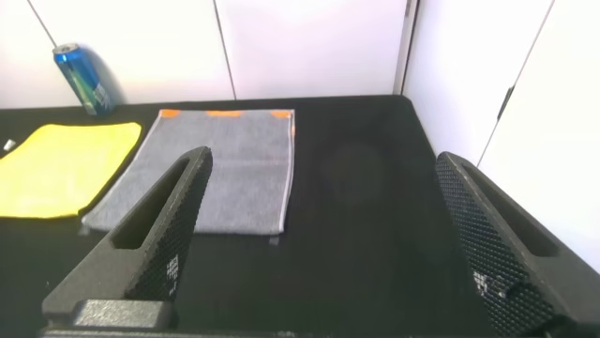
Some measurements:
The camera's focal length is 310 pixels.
open gripper how much for the blue container @ [73, 62] in mm? Reply in plain English.

It measures about 65 mm.

Tell me the distance from the viewpoint to the yellow towel @ [57, 170]. (in mm) Reply in plain English.

About 611 mm.

